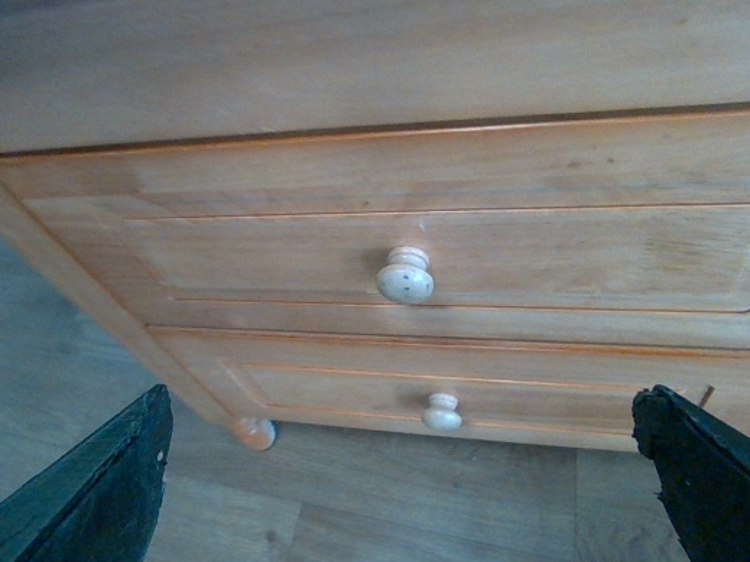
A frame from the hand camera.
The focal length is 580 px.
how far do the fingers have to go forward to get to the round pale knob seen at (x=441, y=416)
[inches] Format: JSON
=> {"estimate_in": 7.2}
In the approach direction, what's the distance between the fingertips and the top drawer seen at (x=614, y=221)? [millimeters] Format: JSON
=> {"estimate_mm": 116}
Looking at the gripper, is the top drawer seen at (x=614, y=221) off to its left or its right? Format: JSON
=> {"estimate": "right"}
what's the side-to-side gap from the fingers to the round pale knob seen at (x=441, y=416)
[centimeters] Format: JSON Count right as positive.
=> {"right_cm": 4.7}
